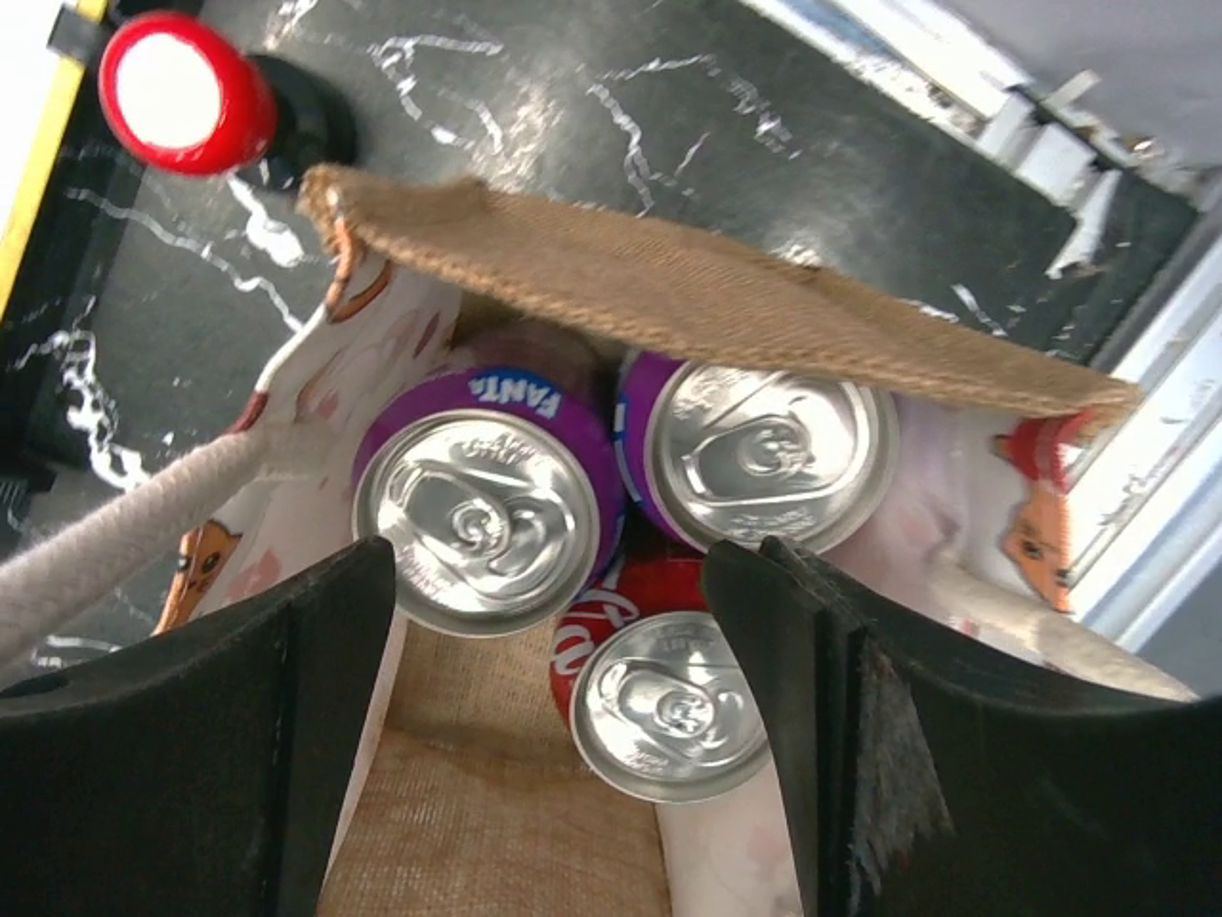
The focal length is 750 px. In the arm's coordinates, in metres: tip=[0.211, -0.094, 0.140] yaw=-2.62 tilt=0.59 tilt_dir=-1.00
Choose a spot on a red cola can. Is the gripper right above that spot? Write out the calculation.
Red cola can: at (684, 700)
Going straight down, the gripper lands at: (576, 520)
Error right in the image ≈ 0.025 m
Error up in the image ≈ -0.044 m
Image right, in the arm's axes = (cos(yaw), sin(yaw)) = (cos(-2.62), sin(-2.62)) = (-0.867, -0.498)
Image up, in the arm's axes = (-sin(yaw), cos(yaw)) = (0.498, -0.867)
Move = error right × image right + error up × image up = 0.025 × (-0.867, -0.498) + (-0.044) × (0.498, -0.867) = (-0.044, 0.026) m
Goal = tip + move = (0.211, -0.094) + (-0.044, 0.026) = (0.167, -0.068) m
Length of the move = √((-0.044)² + 0.026²) = 0.051 m
Lined up (within 0.02 m)? 0.051 ≥ 0.02, so no
